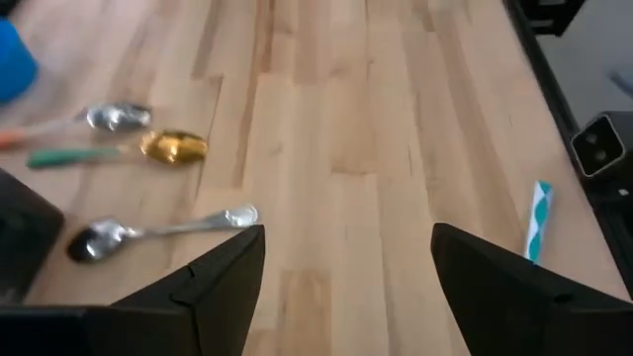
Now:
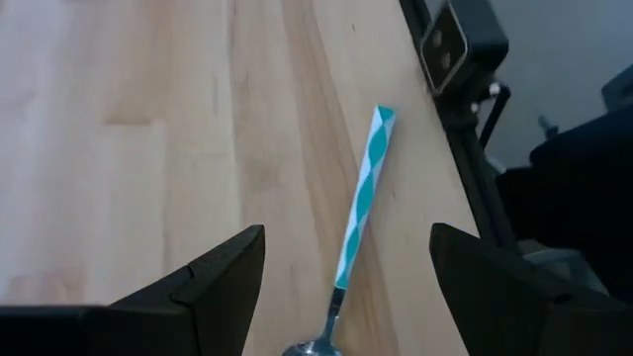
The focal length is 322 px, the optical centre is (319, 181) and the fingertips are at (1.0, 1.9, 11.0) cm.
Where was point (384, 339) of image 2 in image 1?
out of view
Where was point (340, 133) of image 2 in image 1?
[507, 198]
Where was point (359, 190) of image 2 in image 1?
[529, 243]
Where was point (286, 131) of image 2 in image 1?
[465, 193]
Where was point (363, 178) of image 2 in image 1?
[532, 235]
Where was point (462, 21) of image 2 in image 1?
[620, 131]
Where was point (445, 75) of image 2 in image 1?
[600, 166]
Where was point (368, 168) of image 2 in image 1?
[535, 227]
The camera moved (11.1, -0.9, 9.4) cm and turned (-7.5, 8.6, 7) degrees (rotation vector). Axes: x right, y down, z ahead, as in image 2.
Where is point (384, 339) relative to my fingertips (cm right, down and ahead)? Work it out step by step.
Same point in image 1: out of view, so can't triangulate
Estimated depth ≈ 17.3 cm
Right of the camera = (x - centre x) × depth / focal length = (384 - 319) × 17.3 / 322 = 3.5 cm
Down from the camera = (y - centre y) × depth / focal length = (339 - 181) × 17.3 / 322 = 8.5 cm
From the fingertips = (right, down, depth) - fingertips = (3.5, 8.5, 17.3) - (1.0, 1.9, 11.0) = (2.5, 6.6, 6.3) cm
Between the fingers? no
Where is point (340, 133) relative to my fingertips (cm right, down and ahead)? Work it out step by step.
Same point in image 1: (507, 198)
Lens distortion: small
Corrected for the turn = (507, 198) rotated by (7.5, -8.6, -7) degrees = (446, 137)
Shift in x = 446 - 340 = 106 px
Pixels from centre = 446 - 319 = 127 px
Depth = (focal length × move right - pixels from centre × move ahead) / shift = (322 × 11.1 - 127 × 9.4) / 106 = (3574.2 - 1193.8) / 106 = 2380.4 / 106 = 22.5 cm
Right of the camera = (x - centre x) × depth / focal length = (340 - 319) × 22.5 / 322 = 1.5 cm
Down from the camera = (y - centre y) × depth / focal length = (133 - 181) × 22.5 / 322 = -3.4 cm
From the fingertips = (right, down, depth) - fingertips = (1.5, -3.4, 22.5) - (1.0, 1.9, 11.0) = (0.5, -5.3, 11.5) cm
Between the fingers? no
